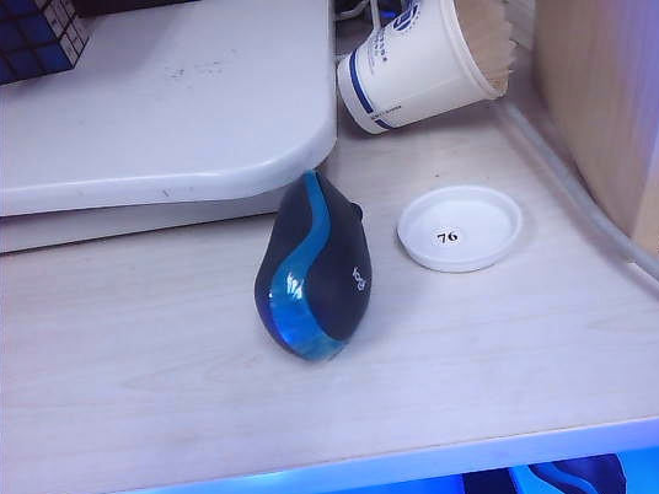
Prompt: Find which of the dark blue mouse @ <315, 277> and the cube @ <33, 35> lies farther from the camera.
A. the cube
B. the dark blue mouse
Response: A

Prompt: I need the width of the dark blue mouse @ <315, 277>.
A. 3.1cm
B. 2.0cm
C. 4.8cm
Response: C

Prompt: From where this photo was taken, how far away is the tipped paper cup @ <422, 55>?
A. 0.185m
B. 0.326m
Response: B

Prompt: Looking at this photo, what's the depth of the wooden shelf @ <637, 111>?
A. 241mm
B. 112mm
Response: A

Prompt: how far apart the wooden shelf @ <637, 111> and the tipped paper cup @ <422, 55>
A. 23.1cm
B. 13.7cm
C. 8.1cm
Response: B

